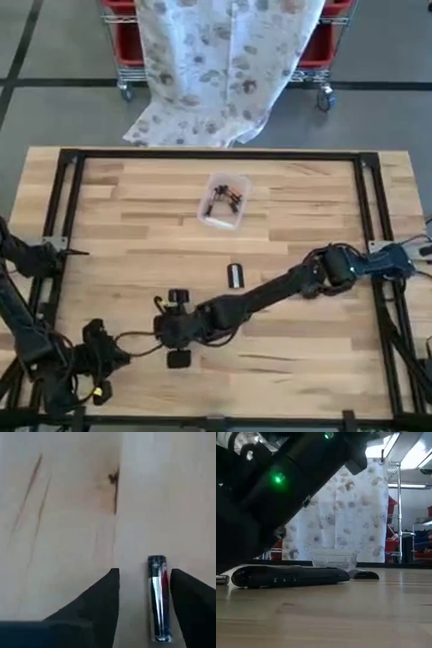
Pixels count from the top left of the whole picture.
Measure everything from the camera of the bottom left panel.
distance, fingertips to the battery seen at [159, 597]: 0.02 m.
